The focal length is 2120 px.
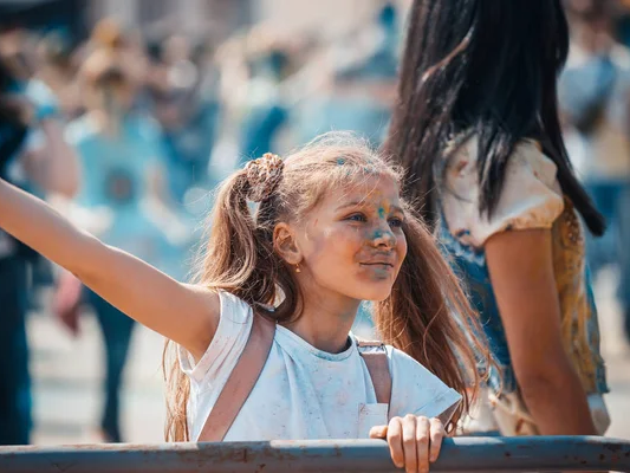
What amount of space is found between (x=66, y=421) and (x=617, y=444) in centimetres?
766

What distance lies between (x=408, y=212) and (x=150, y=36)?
30.9 m

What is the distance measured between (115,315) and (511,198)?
17.4 ft

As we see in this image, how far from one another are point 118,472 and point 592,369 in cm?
187

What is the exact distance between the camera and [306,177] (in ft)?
14.3

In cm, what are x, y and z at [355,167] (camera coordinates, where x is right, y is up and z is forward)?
(8, 14, 434)

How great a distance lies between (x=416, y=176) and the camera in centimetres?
508

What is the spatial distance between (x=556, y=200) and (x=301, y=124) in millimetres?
10517

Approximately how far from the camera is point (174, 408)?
14.3 ft

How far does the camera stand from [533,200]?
4747 millimetres

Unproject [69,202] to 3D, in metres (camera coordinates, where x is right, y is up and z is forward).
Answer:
(-1.18, 0.16, 10.14)

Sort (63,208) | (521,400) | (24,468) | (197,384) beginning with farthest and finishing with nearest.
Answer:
1. (63,208)
2. (521,400)
3. (197,384)
4. (24,468)

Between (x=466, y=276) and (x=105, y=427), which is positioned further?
(x=105, y=427)

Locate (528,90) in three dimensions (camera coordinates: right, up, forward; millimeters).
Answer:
(508, 347, 5033)

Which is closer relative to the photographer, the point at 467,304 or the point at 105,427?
the point at 467,304

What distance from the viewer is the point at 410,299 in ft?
15.0

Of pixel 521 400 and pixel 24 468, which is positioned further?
pixel 521 400

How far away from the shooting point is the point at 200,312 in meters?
4.02

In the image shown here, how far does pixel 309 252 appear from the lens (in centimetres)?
430

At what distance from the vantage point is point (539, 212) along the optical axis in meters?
4.73

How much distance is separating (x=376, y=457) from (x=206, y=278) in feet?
3.47

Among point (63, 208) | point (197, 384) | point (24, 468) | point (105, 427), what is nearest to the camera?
point (24, 468)

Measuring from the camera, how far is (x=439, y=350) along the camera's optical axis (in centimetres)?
458
